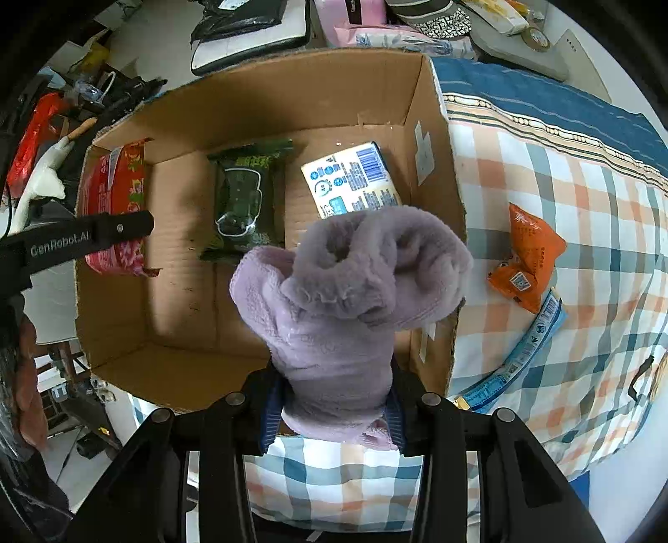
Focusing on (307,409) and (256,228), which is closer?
(307,409)

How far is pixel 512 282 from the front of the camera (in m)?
0.185

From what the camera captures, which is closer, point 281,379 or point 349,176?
point 281,379

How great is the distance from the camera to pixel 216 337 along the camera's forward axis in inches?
10.05

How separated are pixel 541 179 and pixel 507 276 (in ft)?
0.422

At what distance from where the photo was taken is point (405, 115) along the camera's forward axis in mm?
195

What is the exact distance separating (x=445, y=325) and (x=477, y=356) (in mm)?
122

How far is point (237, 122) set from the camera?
198 millimetres

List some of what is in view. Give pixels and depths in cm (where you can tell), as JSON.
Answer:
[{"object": "long blue sachet", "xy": [525, 350], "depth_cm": 20.3}, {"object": "orange packet", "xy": [528, 255], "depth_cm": 17.4}, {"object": "red snack packet", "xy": [115, 208]}, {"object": "checked tablecloth", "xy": [585, 200]}]

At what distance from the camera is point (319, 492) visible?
0.244m

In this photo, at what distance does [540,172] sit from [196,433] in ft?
1.122

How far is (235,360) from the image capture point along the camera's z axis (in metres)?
0.243

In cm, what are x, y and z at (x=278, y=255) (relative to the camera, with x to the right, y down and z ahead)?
(-1.7, -0.9, 7.9)

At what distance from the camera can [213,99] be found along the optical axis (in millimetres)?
156

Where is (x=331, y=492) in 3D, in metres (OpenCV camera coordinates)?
(-0.001, 0.259, 0.242)

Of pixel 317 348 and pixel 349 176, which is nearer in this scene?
pixel 317 348

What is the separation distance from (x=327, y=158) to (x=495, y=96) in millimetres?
226

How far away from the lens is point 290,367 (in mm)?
84
